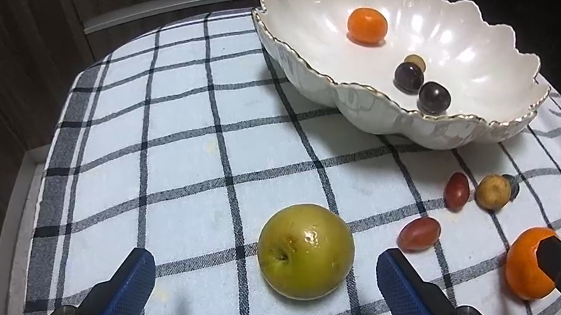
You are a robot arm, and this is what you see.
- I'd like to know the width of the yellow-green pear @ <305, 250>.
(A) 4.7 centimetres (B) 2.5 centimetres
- (A) 4.7 centimetres
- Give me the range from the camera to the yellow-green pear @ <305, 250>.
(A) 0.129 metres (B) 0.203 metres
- (A) 0.129 metres
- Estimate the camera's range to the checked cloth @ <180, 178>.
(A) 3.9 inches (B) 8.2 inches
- (B) 8.2 inches
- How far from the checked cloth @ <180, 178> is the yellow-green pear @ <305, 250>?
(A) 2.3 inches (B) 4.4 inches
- (B) 4.4 inches
